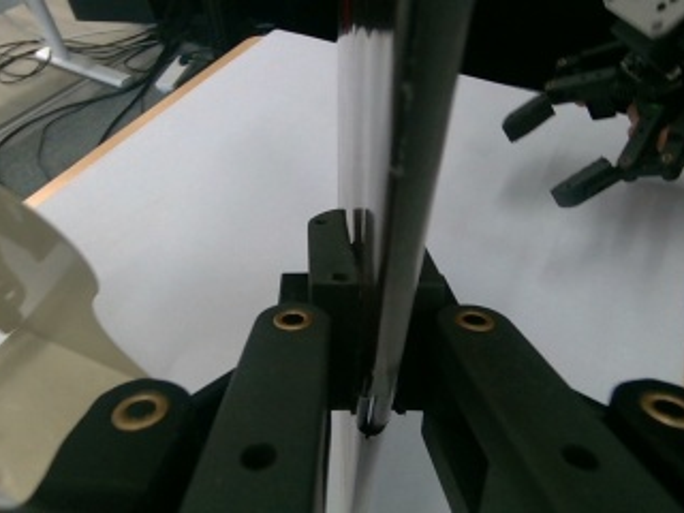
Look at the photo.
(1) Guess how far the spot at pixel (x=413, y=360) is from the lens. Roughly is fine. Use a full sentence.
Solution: From the look of it, the spot at pixel (x=413, y=360) is 9cm from the camera.
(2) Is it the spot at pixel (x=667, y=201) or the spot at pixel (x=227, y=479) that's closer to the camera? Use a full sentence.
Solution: Of the two, the spot at pixel (x=667, y=201) and the spot at pixel (x=227, y=479), the one nearest the camera is the spot at pixel (x=227, y=479).
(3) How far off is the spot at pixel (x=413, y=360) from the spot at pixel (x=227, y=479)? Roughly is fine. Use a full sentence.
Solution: The direct distance between the spot at pixel (x=227, y=479) and the spot at pixel (x=413, y=360) works out to 5cm.
